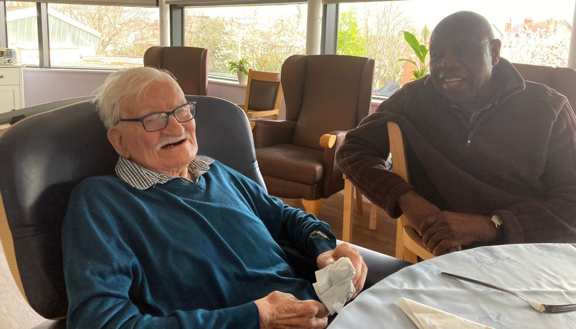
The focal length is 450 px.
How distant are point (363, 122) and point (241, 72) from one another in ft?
11.2

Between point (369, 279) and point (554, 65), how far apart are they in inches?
112

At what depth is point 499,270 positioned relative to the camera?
0.84 meters

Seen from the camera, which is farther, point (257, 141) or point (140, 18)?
point (140, 18)

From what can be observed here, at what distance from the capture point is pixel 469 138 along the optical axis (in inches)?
58.8

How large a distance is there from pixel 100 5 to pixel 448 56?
5563mm

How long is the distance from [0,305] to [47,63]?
4.78 meters

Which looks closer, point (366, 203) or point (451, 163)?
point (451, 163)

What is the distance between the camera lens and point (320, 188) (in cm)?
268

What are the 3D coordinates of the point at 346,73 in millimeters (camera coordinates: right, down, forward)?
(409, -632, 3139)

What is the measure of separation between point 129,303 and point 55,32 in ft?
19.9

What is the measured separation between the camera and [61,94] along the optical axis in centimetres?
588

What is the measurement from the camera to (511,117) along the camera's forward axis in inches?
57.6

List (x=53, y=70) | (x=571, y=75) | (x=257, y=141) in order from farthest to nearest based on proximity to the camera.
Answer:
(x=53, y=70)
(x=257, y=141)
(x=571, y=75)

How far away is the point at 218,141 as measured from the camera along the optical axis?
4.72ft

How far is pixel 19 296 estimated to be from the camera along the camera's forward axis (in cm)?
210

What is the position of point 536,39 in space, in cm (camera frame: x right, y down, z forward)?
(178, -90, 323)

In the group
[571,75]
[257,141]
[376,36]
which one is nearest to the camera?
[571,75]

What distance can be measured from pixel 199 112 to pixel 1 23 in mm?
5764

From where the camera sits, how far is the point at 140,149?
117 centimetres

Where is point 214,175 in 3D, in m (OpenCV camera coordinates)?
(-0.21, 0.03, 1.29)

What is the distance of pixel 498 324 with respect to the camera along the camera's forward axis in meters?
0.68
